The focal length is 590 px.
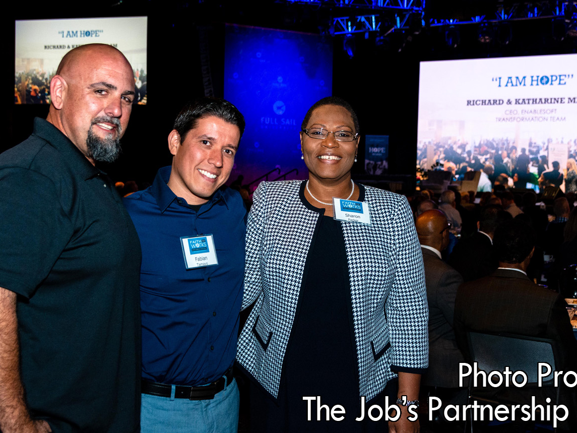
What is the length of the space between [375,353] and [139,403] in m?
0.75

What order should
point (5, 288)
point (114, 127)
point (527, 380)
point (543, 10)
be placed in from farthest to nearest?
point (543, 10)
point (527, 380)
point (114, 127)
point (5, 288)

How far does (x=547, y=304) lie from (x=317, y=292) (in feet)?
4.93

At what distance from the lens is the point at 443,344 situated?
3.43 meters

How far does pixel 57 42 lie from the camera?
1262 cm

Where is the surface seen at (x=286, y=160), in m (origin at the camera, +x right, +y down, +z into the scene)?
(-0.05, -1.32, 13.90)

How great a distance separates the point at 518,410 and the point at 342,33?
12.2 meters

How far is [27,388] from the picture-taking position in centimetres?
131

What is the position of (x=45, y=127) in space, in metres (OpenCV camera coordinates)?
(-0.58, -0.21, 1.40)

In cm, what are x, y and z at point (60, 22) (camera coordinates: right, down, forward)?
(-482, -410, 1252)

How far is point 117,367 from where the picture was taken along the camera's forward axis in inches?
56.8

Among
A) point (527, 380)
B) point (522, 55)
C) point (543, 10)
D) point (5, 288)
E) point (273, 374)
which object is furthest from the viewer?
point (522, 55)

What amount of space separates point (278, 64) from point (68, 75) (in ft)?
41.5

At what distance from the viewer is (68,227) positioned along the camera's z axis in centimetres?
130

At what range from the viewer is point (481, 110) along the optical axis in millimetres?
14698

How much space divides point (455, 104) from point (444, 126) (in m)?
0.61

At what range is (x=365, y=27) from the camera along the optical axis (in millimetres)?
13658

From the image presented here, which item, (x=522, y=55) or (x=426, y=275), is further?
(x=522, y=55)

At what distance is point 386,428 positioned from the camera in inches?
75.3

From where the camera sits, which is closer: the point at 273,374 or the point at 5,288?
the point at 5,288

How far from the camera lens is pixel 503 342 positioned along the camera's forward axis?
291 centimetres

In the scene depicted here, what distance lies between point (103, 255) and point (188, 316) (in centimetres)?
45

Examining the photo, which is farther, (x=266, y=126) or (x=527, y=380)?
(x=266, y=126)
